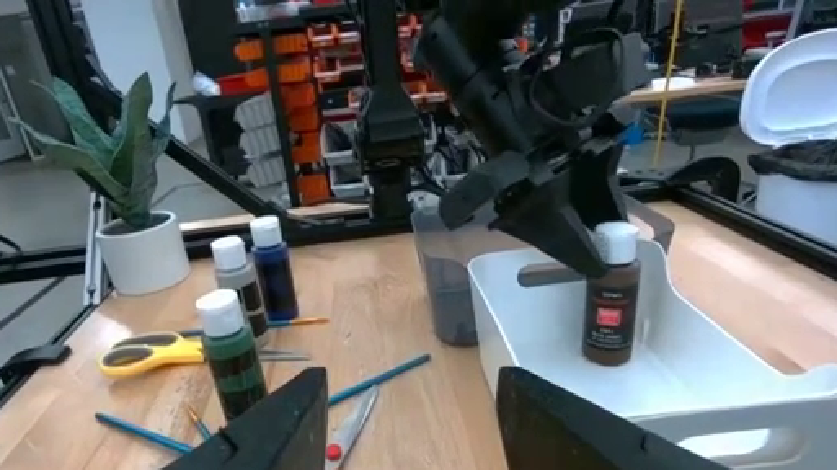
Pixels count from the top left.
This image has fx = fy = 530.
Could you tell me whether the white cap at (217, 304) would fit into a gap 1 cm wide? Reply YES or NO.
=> NO
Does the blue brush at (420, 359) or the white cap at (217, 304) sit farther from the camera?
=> The blue brush is the more distant one.
